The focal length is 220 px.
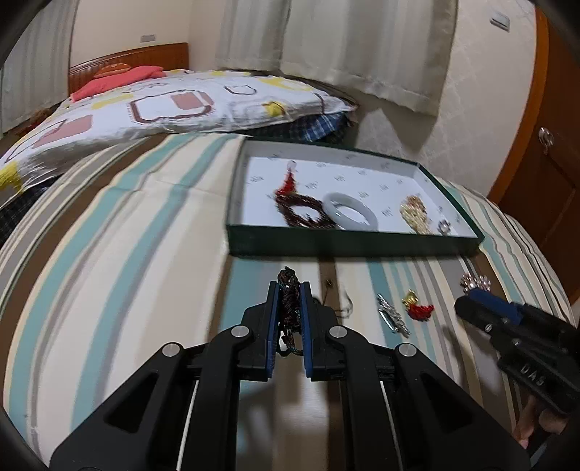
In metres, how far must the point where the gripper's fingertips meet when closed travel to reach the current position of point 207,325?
0.07

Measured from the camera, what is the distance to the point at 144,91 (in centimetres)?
59.7

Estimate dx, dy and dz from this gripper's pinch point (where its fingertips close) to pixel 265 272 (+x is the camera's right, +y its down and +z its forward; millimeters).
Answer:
(-20, -3, 52)

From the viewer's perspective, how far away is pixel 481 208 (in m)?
0.37

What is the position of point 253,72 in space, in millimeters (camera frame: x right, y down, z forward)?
(-227, -1001, 1112)

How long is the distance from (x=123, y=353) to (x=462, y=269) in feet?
1.17

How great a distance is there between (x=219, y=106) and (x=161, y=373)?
0.70 meters

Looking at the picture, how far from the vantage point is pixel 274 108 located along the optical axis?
0.67 meters

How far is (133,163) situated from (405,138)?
38.23 inches

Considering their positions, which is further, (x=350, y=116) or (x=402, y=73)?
(x=350, y=116)

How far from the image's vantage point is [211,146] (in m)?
0.35

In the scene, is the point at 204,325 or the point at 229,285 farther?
the point at 229,285

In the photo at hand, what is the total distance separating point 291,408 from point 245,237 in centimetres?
13.1

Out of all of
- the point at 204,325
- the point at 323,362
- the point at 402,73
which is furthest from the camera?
the point at 402,73

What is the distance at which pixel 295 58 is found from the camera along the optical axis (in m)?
0.91

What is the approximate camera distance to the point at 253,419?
3.86 inches

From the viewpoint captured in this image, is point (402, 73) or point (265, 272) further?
point (402, 73)

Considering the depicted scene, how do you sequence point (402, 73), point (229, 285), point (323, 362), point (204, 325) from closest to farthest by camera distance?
point (323, 362)
point (204, 325)
point (229, 285)
point (402, 73)

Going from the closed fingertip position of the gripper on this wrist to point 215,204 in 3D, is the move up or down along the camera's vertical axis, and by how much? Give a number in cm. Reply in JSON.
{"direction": "up", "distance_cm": 6.7}

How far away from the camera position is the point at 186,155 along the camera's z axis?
12.45 inches

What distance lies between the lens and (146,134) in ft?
1.37

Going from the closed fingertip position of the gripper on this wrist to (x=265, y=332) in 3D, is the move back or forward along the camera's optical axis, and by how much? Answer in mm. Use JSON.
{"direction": "back", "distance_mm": 56}

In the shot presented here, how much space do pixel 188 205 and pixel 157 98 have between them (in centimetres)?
56.6

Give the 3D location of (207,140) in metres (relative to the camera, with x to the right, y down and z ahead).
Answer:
(-0.156, -0.178, 0.377)

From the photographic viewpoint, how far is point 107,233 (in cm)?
17.9

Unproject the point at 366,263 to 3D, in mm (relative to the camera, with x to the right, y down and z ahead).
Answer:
(74, 29, 207)

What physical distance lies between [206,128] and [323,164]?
1.239 feet
